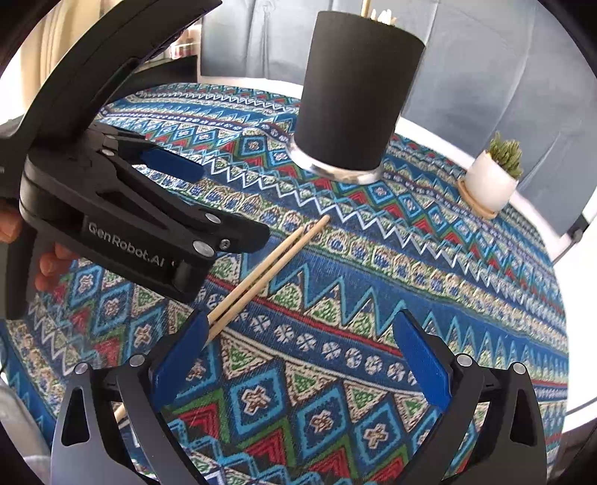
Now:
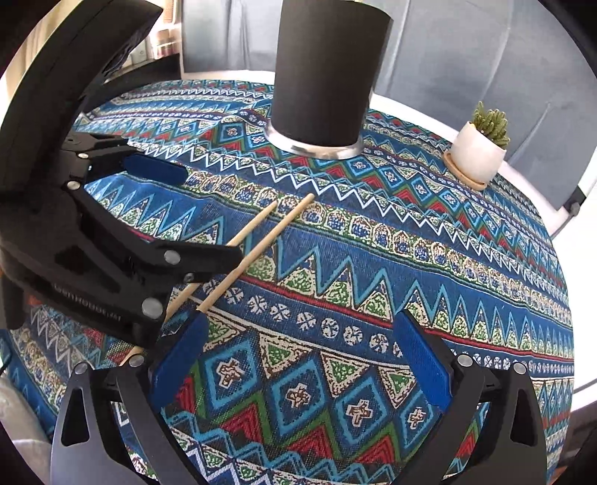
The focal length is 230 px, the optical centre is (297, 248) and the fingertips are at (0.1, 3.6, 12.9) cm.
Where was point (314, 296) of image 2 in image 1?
[339, 326]
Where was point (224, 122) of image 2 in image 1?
[246, 135]
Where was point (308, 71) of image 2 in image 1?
[339, 92]
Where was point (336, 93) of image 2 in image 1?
[364, 117]
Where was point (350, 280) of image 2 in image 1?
[373, 311]
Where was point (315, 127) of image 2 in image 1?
[339, 148]
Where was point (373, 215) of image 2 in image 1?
[394, 246]
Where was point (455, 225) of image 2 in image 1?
[467, 256]
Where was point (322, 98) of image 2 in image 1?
[350, 121]
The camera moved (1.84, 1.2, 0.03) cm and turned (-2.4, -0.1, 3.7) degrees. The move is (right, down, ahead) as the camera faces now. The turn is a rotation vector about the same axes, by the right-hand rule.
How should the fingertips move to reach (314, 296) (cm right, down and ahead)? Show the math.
Match in image 1: (339, 326)
Lens distortion: too large to triangulate
Estimated depth: about 13.4 cm
Right of the camera = (x - centre x) * depth / focal length = (314 - 297) * 13.4 / 230 = 1.0 cm
Down from the camera = (y - centre y) * depth / focal length = (296 - 248) * 13.4 / 230 = 2.8 cm
Offset = (right, down, depth) - fingertips = (1.0, 2.8, 13.4) - (0.1, 3.6, 12.9) = (0.9, -0.8, 0.5) cm
Between the fingers? maybe
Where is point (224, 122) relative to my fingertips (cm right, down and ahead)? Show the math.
Match in image 1: (246, 135)
Lens distortion: too large to triangulate
Estimated depth: about 23.1 cm
Right of the camera: about -8.6 cm
Down from the camera: about -14.7 cm
Offset = (right, down, depth) - fingertips = (-8.6, -14.7, 23.1) - (0.1, 3.6, 12.9) = (-8.7, -18.3, 10.2) cm
Between the fingers? no
